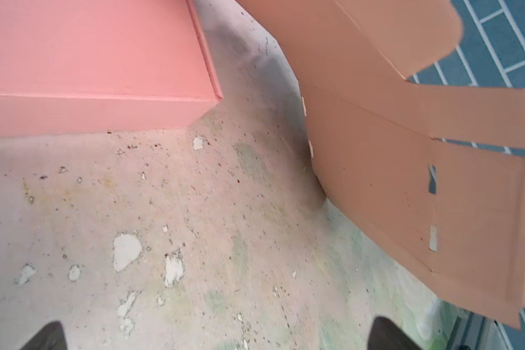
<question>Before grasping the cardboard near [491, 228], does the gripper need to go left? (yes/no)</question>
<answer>No</answer>
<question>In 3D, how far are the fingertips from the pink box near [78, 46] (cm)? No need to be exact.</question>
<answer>15</answer>
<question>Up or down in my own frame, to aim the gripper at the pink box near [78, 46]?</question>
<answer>up</answer>
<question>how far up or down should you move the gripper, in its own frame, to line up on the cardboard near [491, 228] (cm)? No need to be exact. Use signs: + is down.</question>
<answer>4</answer>
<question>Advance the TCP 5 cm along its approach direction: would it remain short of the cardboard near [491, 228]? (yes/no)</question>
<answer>Yes</answer>
